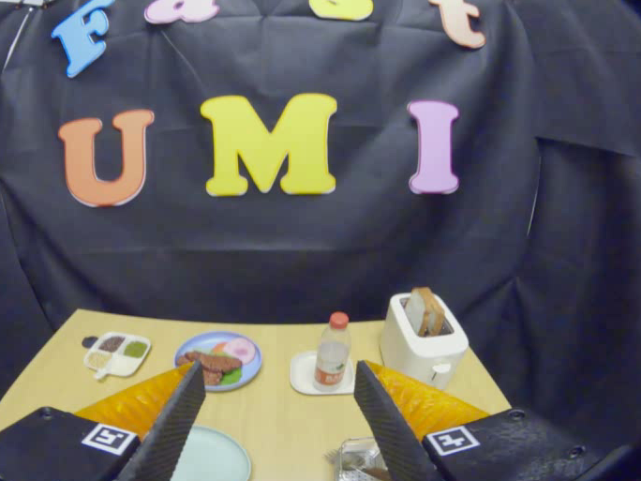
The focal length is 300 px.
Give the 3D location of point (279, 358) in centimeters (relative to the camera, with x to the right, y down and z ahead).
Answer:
(-9.0, 32.2, 66.4)

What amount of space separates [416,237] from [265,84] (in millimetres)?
640

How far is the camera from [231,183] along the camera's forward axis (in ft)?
2.471

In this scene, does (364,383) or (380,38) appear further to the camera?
(380,38)

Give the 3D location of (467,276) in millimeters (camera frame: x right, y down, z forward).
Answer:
(488, 133, 910)

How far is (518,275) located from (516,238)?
0.151 m

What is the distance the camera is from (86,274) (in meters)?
0.759

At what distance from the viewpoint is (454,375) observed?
594 millimetres

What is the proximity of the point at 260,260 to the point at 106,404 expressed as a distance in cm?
75.7

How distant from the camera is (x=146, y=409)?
0.272ft

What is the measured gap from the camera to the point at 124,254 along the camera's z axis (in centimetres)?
76.4

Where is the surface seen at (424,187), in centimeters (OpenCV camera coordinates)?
(29.5, -17.1, 80.8)

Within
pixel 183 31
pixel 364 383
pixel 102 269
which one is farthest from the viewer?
pixel 102 269

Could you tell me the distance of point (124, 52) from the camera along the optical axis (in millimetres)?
550

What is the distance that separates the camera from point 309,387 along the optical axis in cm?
56.9

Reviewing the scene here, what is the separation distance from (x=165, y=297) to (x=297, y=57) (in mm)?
886

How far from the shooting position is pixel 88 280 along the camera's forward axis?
0.769 metres

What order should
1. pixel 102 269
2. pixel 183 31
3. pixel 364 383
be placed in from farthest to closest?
pixel 102 269, pixel 183 31, pixel 364 383

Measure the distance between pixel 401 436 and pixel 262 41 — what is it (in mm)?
882

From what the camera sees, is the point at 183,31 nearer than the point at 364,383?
No

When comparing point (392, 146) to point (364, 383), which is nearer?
point (364, 383)

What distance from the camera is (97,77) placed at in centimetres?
56.1

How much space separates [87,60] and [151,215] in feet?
2.048
